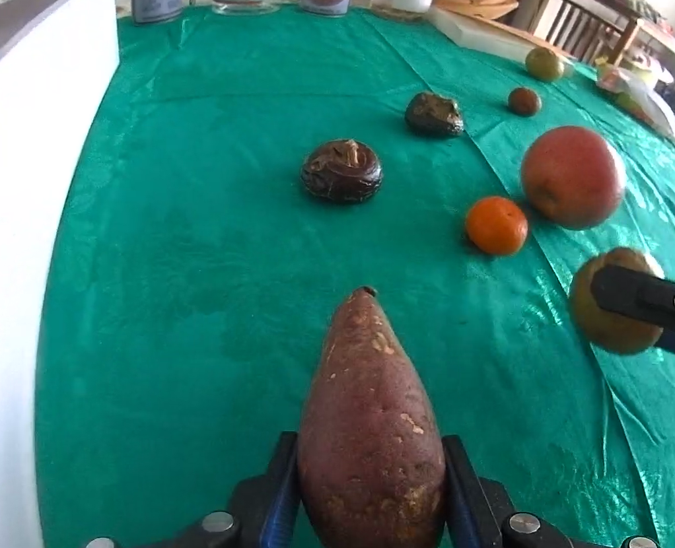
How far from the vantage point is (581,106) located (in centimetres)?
41.7

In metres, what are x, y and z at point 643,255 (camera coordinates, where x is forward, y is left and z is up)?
(0.138, -0.128, 0.013)

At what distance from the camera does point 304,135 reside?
0.247 meters

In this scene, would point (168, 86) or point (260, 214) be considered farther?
point (168, 86)

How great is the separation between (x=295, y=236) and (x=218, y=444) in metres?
0.101

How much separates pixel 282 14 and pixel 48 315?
1.464ft

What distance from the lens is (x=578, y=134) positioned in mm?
200

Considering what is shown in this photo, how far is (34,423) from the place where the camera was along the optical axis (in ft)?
0.380

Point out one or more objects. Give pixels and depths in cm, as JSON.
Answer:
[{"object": "sweet potato", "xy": [373, 449], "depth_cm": 8.4}, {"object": "green worktop", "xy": [213, 247], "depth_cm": 18.0}, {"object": "orange", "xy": [497, 225], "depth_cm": 18.9}, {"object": "apple", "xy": [570, 175], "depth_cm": 19.9}]

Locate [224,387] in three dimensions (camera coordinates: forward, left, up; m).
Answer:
(0.140, 0.042, -0.040)

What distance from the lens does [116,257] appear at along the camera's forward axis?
169 millimetres

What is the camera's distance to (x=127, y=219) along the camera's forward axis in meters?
0.185

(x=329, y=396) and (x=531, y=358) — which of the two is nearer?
(x=329, y=396)

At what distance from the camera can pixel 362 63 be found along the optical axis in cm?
34.4

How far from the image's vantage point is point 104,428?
0.400 feet

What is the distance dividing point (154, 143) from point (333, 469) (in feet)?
0.727

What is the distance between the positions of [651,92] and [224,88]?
0.636 meters

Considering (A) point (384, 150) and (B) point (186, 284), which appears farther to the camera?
(A) point (384, 150)
